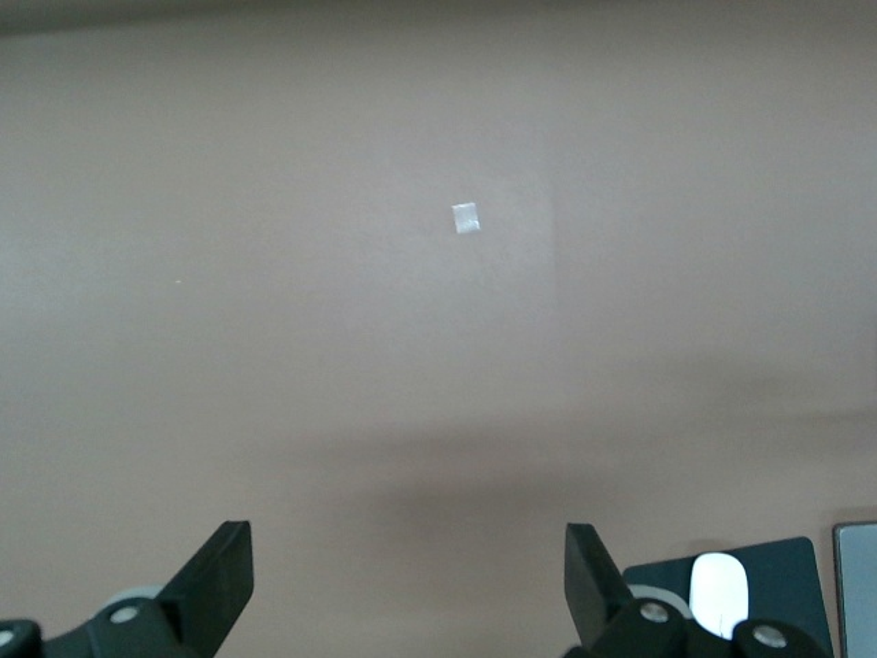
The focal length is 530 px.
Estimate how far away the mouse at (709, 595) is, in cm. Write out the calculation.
Physical size ≈ 5.9 cm
Opposite edges: (689, 595), (747, 595)
Size in pixels = 747 - 689 = 58 px
Distance from the camera = focal length × physical size / size in pixels = 530 × 5.9 / 58 = 53.9 cm
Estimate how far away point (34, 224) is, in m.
0.586
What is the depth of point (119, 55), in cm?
56.7
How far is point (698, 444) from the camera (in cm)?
56.8
